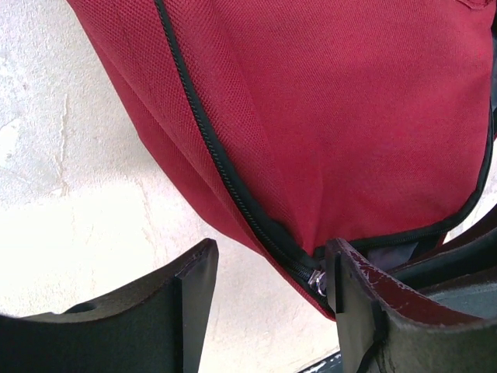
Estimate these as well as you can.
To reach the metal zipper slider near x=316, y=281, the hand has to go right.
